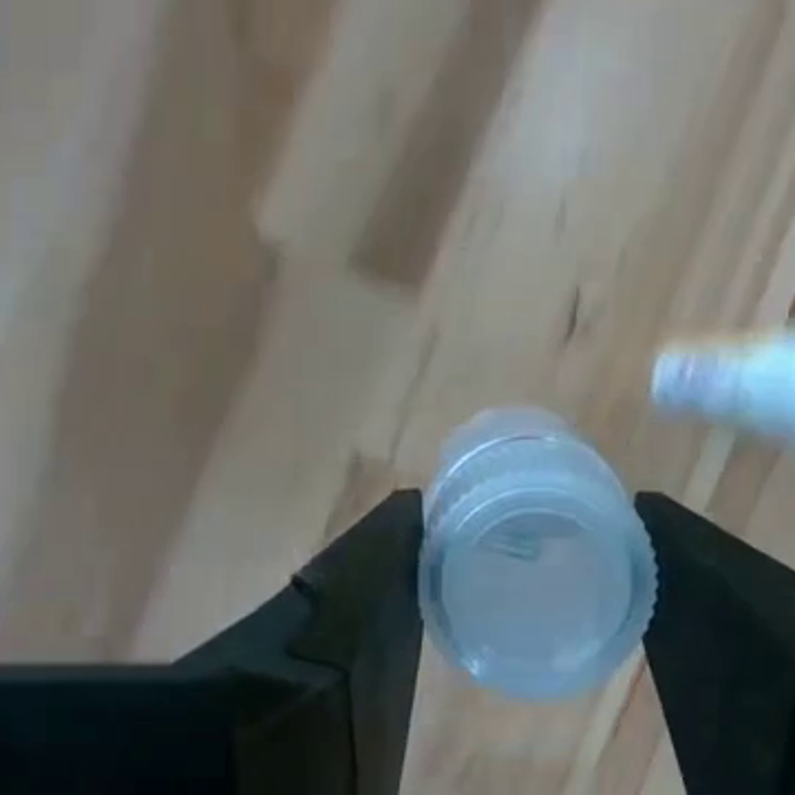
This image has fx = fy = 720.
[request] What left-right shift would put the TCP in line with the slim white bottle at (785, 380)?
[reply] My estimate is 3.9 cm to the right.
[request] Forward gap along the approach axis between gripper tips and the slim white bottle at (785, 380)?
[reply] Looks like 1.2 cm.
